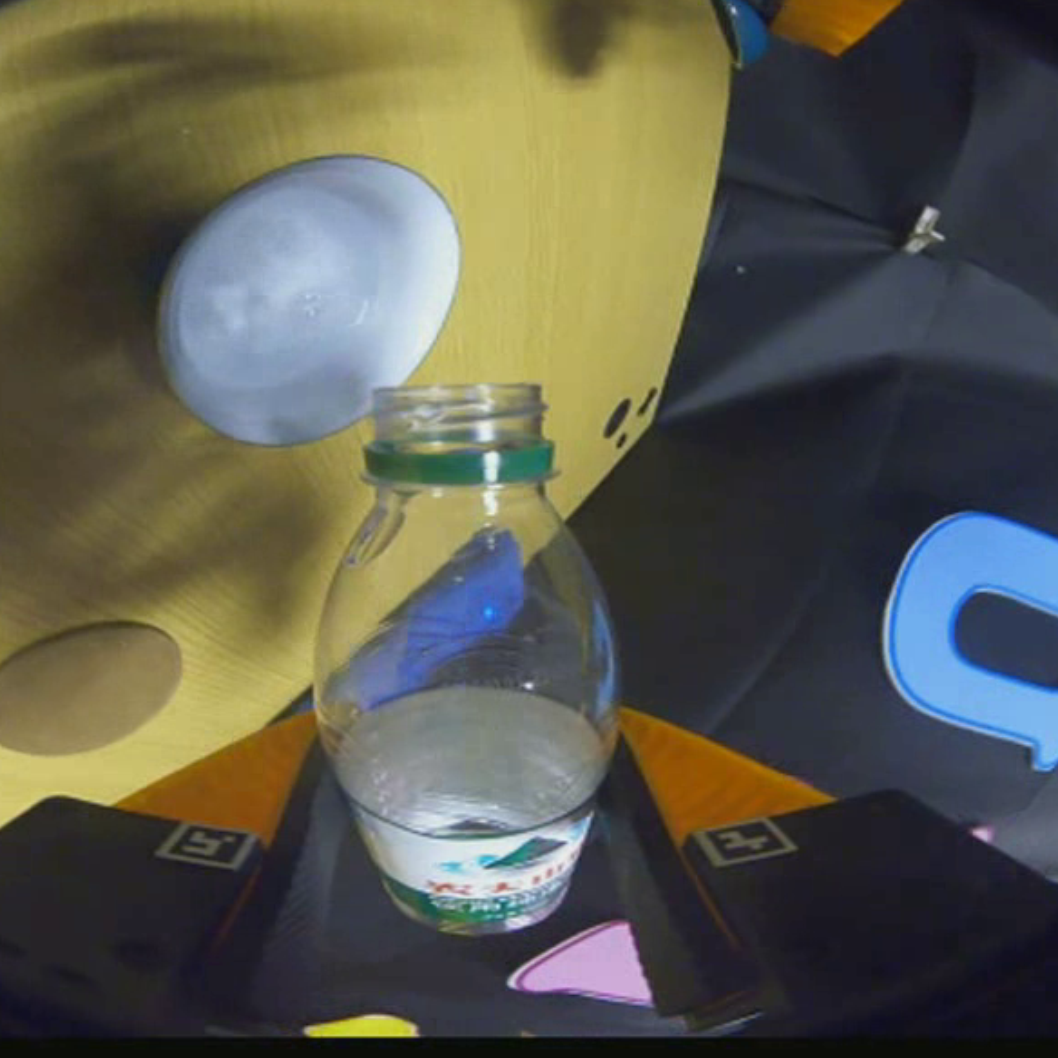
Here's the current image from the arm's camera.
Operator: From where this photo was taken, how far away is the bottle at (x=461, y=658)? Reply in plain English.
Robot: The bottle at (x=461, y=658) appears at a camera distance of 100 mm.
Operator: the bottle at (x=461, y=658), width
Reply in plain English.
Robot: The real width of the bottle at (x=461, y=658) is roughly 57 mm.
